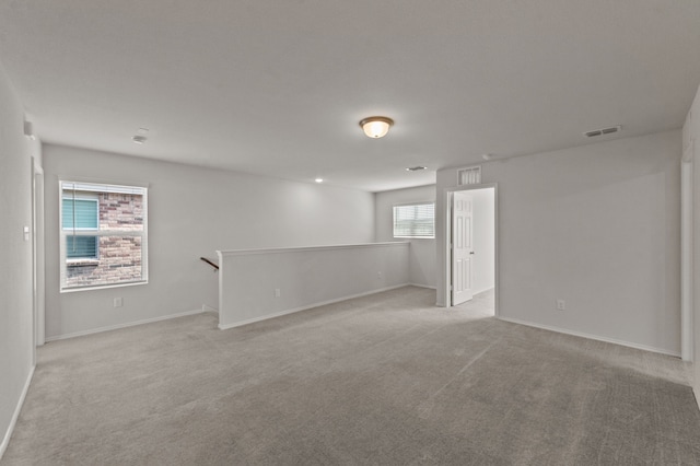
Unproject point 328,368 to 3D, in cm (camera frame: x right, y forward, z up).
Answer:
(-22, 316, -137)

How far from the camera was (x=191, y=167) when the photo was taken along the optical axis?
5.28 m

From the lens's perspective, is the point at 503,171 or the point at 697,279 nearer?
the point at 697,279

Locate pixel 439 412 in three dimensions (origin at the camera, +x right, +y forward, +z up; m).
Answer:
(0.67, 2.36, -1.36)

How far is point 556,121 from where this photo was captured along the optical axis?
3213mm

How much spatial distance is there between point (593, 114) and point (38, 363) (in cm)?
616

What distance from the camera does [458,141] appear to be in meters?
3.96

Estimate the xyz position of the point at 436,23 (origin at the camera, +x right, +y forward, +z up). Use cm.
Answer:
(47, 170, 114)

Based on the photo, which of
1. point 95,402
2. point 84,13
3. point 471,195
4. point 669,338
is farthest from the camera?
point 471,195

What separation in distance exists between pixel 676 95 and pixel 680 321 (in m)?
2.41

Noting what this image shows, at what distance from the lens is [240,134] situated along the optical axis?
365 cm

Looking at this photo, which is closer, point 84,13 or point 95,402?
point 84,13

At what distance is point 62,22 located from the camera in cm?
170

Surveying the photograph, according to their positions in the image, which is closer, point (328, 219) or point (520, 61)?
point (520, 61)

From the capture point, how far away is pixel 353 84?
2420 millimetres

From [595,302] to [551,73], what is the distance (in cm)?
312

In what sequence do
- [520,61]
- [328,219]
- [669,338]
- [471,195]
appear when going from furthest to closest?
[328,219] > [471,195] > [669,338] > [520,61]

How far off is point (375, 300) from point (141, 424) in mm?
4395

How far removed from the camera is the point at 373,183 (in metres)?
7.31

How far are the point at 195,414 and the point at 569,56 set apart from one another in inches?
143

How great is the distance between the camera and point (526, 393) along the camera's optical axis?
2639 millimetres

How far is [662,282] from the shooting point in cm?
353

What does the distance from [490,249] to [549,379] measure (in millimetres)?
4738
